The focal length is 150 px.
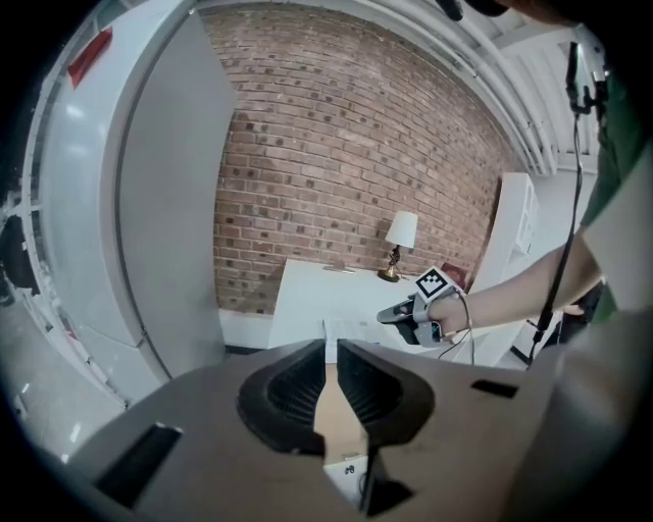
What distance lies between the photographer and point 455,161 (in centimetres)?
80.5

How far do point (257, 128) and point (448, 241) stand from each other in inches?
56.58

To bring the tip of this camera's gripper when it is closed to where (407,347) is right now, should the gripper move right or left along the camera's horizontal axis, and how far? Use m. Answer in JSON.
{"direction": "right", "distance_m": 0.209}

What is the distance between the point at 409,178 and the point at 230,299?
4.294ft

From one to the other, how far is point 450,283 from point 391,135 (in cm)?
88.4

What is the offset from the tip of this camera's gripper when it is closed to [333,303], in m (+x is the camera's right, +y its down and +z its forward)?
(0.006, 0.090, 0.401)

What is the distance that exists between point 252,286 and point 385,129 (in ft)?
3.855

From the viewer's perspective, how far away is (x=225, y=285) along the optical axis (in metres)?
0.794

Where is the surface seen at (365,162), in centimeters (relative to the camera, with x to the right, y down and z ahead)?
(19.5, -52.7, 72.2)

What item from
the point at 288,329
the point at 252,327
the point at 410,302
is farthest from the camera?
the point at 252,327

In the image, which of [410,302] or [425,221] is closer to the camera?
[410,302]

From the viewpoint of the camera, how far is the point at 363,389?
7.2 cm

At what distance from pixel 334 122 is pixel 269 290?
3.212ft

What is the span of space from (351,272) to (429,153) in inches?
36.10

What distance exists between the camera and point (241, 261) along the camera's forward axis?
770 millimetres

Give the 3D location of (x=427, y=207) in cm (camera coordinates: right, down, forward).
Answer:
(64.7, -35.7, 88.3)

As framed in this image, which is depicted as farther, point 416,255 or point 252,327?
point 416,255

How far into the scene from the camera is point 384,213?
841 millimetres

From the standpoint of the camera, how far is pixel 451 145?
2.485ft

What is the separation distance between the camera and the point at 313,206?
0.754 m

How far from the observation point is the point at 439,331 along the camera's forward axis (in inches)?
9.26

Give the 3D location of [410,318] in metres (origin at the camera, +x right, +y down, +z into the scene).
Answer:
(0.179, 0.126, 0.301)

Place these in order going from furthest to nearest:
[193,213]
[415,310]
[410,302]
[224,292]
[224,292]
[193,213]
[410,302]
[415,310]

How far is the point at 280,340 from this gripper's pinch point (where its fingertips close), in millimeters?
269

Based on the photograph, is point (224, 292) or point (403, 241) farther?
point (224, 292)

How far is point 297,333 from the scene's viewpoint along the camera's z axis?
13.69 inches

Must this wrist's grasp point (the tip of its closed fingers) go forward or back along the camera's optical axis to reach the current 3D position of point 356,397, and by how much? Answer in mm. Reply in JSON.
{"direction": "back", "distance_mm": 31}
